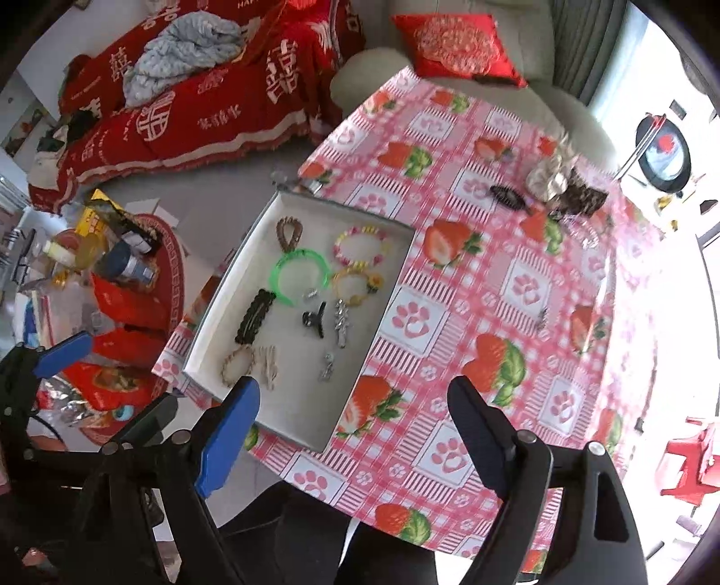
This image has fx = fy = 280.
Q1. What depth would a depth sensor at the camera report for the point at (402,475)? A rough figure will do. Tell me briefly.
A1. 28 cm.

Q2. Depth to the point at (323,86), please. A rough figure will do. Tell me briefly.
A2. 73 cm from the camera.

Q3. Tell me how far it is between the point at (506,202) and the point at (423,243). A rough figure will do. Tell me briefly.
A3. Around 16 cm.

Q4. Of the point at (381,422) and the point at (475,108), which one is farther from the camera? Tell me briefly.
A4. The point at (475,108) is more distant.

